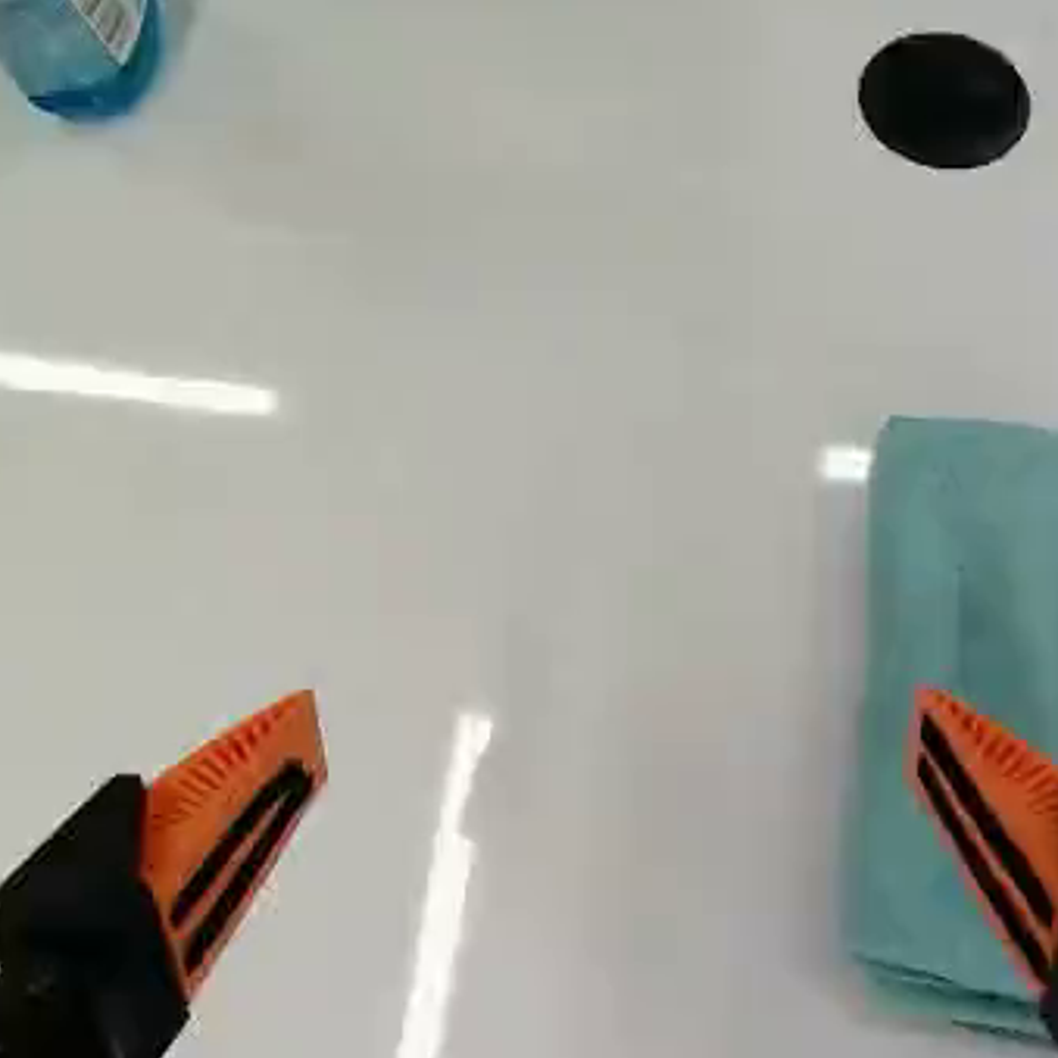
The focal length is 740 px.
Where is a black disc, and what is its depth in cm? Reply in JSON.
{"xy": [940, 95], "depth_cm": 39.6}
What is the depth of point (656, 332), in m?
0.360
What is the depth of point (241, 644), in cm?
32.2
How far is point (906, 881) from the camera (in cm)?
27.7
